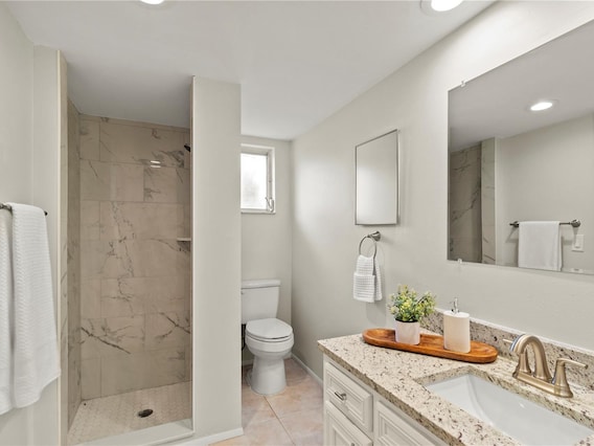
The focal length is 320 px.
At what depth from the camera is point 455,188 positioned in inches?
57.0

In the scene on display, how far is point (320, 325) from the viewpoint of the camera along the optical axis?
274 cm

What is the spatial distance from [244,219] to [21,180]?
185 centimetres

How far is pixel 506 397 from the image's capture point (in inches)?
41.8

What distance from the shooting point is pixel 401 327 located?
1.36 meters

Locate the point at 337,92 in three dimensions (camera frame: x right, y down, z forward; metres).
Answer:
(0.28, -0.88, 2.15)

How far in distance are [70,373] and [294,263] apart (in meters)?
1.99

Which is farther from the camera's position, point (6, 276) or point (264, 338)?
point (264, 338)

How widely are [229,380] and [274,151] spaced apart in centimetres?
217

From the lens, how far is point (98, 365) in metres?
2.59

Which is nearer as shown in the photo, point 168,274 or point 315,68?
point 315,68

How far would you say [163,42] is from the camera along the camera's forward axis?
5.27 feet

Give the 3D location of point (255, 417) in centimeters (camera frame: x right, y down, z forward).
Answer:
(-29, 139, 228)

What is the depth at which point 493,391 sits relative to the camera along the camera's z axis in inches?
43.6

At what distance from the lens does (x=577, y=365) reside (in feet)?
3.10

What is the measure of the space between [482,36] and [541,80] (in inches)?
13.9

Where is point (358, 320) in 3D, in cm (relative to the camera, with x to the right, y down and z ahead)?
(43, 68, 219)

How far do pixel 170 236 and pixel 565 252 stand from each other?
2.69 meters

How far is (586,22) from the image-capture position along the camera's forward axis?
1.00 metres

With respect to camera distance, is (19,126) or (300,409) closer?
(19,126)

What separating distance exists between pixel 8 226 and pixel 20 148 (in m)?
0.38

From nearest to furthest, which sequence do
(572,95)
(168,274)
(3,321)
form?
(572,95) → (3,321) → (168,274)

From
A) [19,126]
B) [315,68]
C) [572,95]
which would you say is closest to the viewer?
[572,95]
